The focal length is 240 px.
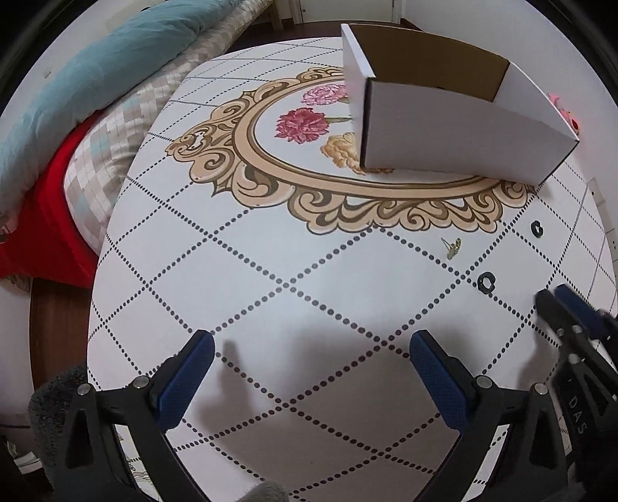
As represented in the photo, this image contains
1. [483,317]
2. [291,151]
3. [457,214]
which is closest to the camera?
[483,317]

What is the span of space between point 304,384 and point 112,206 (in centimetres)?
27.8

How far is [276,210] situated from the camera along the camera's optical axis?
0.482 ft

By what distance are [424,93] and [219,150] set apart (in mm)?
158

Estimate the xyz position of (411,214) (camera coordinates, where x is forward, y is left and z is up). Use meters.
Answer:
(0.137, -0.063, 0.030)

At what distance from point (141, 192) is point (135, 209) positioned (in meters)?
0.018

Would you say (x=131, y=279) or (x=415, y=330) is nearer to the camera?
(x=415, y=330)

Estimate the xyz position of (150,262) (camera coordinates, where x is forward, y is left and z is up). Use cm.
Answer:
(14.7, 11.9, 0.0)

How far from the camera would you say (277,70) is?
0.208m

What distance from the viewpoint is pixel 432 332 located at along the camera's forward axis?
11.5 cm

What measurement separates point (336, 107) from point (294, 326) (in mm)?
178

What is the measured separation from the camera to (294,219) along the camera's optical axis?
14.4cm

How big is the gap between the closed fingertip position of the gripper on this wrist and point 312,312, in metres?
0.009

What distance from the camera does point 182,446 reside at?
0.105 meters

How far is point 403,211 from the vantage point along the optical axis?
138 mm

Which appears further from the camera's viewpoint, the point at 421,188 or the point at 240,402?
the point at 421,188

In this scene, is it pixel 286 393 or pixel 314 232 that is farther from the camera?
pixel 314 232

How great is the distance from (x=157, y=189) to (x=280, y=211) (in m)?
0.120

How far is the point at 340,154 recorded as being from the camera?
156 mm

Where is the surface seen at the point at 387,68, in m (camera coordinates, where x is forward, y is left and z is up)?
(0.157, -0.071, 0.180)

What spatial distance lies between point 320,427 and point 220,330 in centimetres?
7.9

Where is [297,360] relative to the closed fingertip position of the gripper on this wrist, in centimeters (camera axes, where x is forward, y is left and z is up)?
(-1.2, 0.7, -1.8)

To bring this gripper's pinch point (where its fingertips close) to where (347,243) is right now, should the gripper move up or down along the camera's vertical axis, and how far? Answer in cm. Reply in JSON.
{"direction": "up", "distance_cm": 4.6}

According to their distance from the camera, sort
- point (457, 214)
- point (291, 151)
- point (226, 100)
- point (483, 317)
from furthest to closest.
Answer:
1. point (226, 100)
2. point (291, 151)
3. point (457, 214)
4. point (483, 317)

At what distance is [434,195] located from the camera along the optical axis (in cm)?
13.9

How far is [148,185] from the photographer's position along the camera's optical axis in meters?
0.171

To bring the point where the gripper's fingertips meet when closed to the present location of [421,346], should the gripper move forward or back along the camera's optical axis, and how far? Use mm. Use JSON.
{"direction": "back", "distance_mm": 34}
